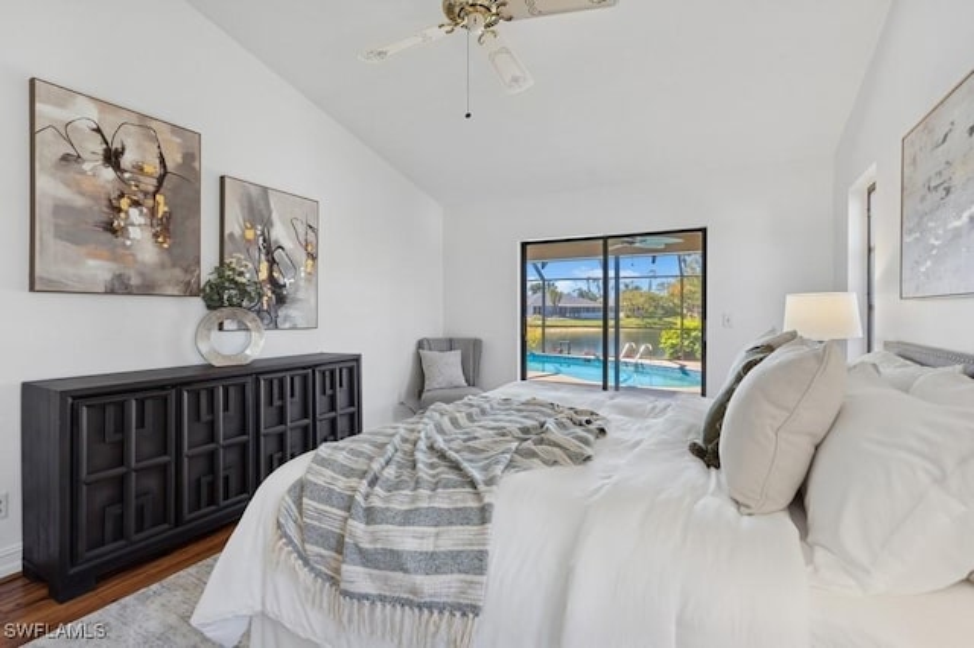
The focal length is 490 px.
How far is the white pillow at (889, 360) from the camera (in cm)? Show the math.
Edge pixels: (854, 357), (920, 366)
Real size ≈ 27.4 cm
Size in the image = sqrt((920 - 854)^2 + (366 - 357)^2) = 67 px
Distance = focal length * real size / size in the image = 490 * 27.4 / 67 = 200.4 cm
